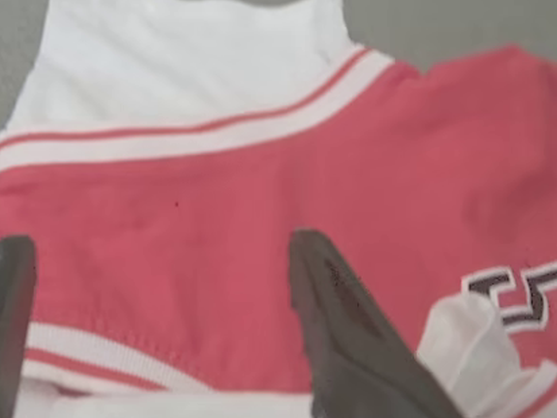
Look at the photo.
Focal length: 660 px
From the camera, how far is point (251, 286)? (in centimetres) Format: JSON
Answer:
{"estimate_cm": 20.5}
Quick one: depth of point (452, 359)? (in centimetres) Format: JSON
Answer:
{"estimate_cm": 17.5}
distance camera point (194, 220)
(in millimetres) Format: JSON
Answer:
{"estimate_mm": 211}
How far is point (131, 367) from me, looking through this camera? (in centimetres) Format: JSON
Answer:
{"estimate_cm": 17.8}
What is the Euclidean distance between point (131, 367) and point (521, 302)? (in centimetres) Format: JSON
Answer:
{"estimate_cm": 13.0}
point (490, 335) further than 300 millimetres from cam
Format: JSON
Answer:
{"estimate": false}
